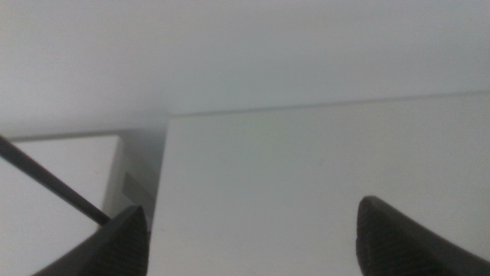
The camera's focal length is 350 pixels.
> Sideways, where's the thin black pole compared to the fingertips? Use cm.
Centering the tool tip on the thin black pole calls for a sideways translation of 25.7 centimetres left.
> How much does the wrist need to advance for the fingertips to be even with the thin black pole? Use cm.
Projected onto the approach axis, the distance from the fingertips to the thin black pole comes to 25.0 centimetres.
